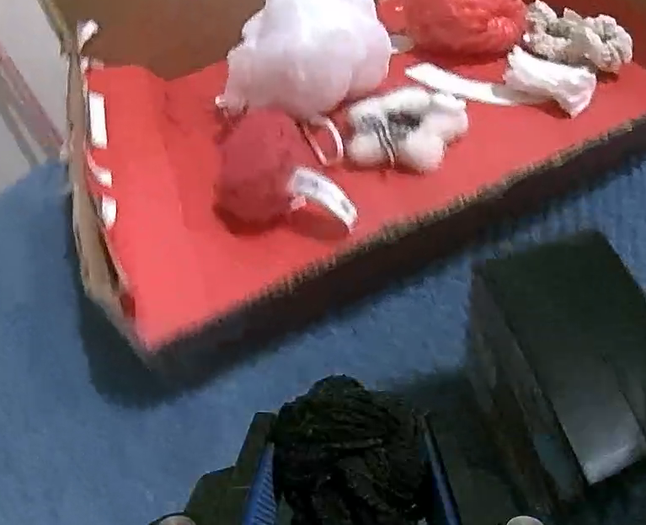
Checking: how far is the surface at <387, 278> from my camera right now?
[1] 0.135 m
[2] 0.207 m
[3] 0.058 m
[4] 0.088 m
2

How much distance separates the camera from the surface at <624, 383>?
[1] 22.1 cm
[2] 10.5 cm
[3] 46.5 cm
2

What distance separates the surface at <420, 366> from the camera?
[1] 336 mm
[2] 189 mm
2

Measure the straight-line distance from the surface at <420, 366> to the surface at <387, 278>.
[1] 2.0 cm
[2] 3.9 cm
2

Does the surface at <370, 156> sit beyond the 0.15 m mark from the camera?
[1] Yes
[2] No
1

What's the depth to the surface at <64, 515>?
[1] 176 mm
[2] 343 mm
1

